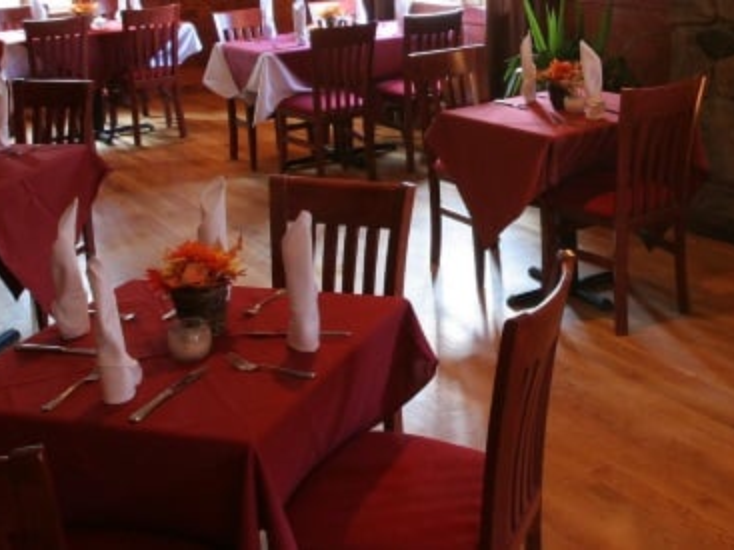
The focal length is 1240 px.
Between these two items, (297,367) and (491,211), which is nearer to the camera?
(297,367)

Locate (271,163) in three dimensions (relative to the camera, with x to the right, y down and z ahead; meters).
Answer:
(-0.52, -0.61, 6.89)

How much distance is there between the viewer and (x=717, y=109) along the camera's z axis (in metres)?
5.29

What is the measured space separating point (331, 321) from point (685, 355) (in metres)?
1.81

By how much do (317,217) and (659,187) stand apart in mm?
1646

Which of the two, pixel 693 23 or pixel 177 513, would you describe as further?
pixel 693 23

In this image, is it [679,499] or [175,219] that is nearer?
[679,499]

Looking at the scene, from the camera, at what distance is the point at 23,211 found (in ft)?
12.4

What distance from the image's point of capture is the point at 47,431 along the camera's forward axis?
79.9 inches

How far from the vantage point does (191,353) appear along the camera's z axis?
7.31ft

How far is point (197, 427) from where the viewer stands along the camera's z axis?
6.44 feet

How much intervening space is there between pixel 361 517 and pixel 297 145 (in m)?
4.99

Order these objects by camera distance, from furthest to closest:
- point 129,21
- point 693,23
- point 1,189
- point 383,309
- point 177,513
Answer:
point 129,21 → point 693,23 → point 1,189 → point 383,309 → point 177,513

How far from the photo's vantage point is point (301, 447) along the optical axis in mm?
2074

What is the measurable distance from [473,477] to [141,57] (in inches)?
223

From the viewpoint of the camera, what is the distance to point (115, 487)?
2.00 metres

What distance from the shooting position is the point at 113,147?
759 centimetres

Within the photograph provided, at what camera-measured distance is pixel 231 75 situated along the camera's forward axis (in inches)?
261

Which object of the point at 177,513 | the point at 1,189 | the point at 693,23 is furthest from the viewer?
the point at 693,23

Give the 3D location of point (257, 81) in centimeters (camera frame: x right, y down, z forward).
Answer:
(-55, -98, 633)

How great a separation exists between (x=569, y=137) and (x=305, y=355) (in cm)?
199

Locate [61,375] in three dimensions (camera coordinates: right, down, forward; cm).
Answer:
(-52, 17, 222)

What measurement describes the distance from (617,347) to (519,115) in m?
0.90
